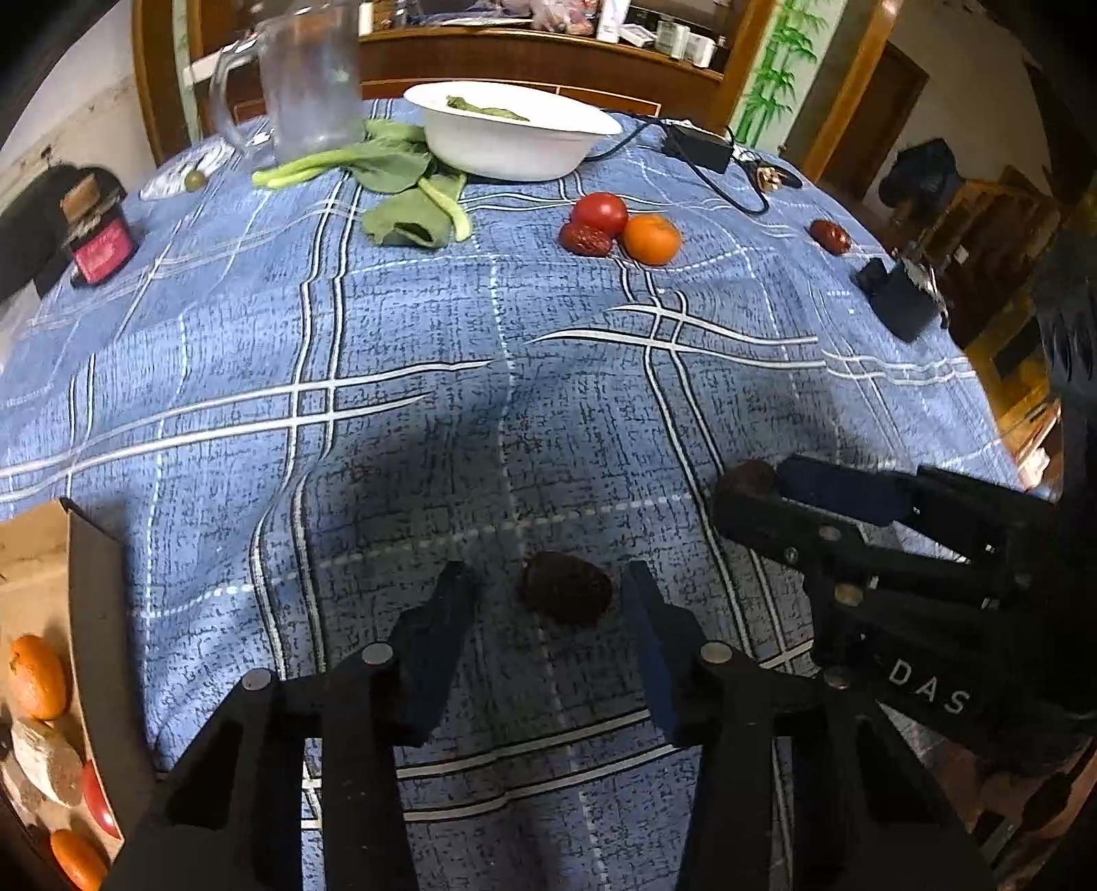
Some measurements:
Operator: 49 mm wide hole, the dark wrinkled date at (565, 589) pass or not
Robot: Yes
